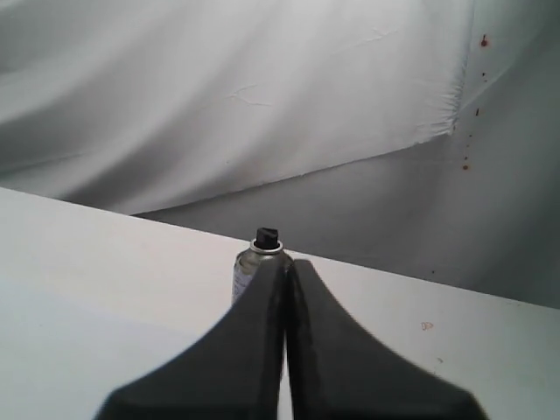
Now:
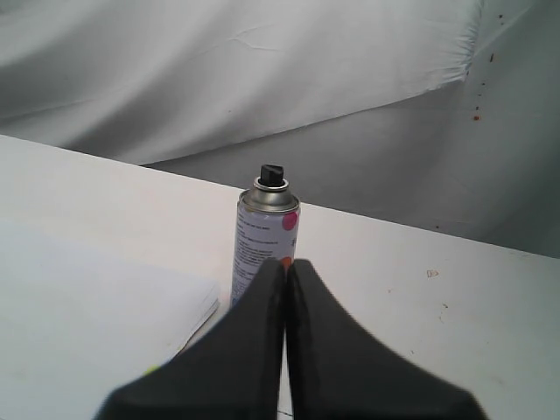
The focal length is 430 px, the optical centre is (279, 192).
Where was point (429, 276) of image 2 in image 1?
[423, 328]
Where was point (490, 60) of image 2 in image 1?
[476, 114]
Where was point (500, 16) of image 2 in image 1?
[483, 74]
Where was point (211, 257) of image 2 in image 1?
[209, 313]
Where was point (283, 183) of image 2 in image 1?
[277, 245]
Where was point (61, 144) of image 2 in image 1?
[61, 195]
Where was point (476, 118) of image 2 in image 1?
[465, 168]
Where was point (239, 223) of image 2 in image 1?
[235, 284]
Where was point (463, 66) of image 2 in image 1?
[450, 121]
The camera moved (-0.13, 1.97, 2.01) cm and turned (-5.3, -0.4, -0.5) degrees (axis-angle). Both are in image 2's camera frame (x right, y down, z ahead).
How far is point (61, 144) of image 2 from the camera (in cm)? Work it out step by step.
In image 1: (61, 195)
Lens distortion: small
Without the rotation = (61, 195) rotated by (5.3, 0.4, 0.5) degrees = (64, 153)
Shift in y = 153 − 144 = 9 px, too small to triangulate
Depth ≈ 114.4 cm
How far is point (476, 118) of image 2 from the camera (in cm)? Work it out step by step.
In image 1: (465, 168)
Lens distortion: small
Without the rotation = (465, 168) rotated by (5.3, 0.4, 0.5) degrees = (471, 129)
Shift in y = 129 − 118 = 11 px
Pixels from centre = 129 − 192 = -63 px
Depth = (focal length × move down − pixels from centre × move ahead) / shift = (430 × 1.97 − (-63) × 2.01) / 11 = (847.1 − (-126.63)) / 11 = 973.73 / 11 = 88.5 cm
